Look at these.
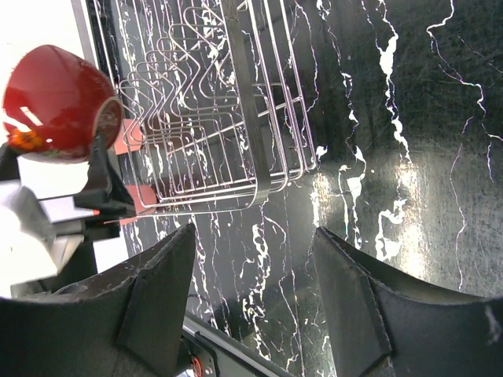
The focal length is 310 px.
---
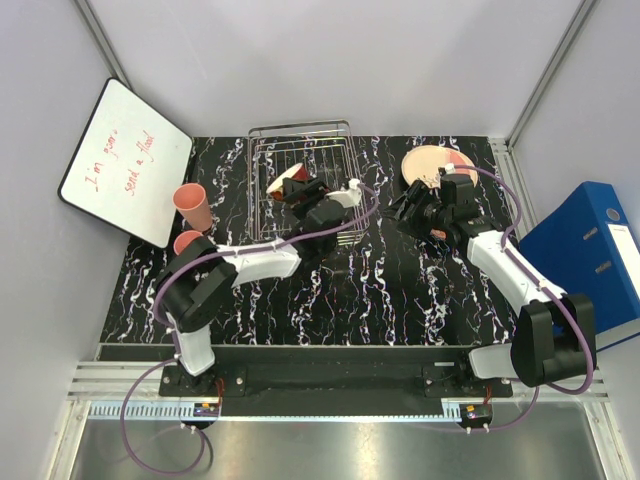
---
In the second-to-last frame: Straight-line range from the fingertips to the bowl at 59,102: 21.8 centimeters.
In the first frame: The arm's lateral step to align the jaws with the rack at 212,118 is 5.5 centimeters left.
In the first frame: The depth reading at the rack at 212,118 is 42.0 centimeters.
